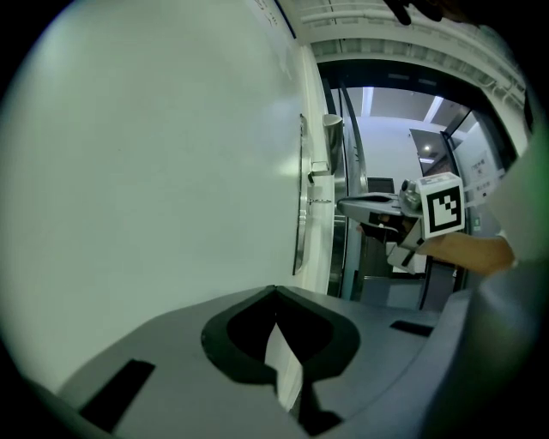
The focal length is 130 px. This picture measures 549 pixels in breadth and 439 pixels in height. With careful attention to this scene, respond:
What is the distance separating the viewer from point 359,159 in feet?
1.798

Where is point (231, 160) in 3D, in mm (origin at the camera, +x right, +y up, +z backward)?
(-28, 40, -79)

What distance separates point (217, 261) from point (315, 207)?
258 mm

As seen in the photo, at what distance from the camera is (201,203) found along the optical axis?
0.206 feet

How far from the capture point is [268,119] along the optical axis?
4.62 inches

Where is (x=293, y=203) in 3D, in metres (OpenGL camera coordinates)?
(0.032, 0.025, -0.194)

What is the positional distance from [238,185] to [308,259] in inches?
9.56

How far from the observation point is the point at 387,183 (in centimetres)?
246.7

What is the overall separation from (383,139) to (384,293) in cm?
373.7

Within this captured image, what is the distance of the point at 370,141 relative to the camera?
2707mm

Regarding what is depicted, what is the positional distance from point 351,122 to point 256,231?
90.5cm

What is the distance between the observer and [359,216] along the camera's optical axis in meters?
0.176

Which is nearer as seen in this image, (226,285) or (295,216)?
(226,285)

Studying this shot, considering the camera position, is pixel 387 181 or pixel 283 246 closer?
pixel 283 246

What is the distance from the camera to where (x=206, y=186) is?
2.54 inches

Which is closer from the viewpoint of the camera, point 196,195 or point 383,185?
point 196,195

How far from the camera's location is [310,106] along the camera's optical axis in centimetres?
32.4
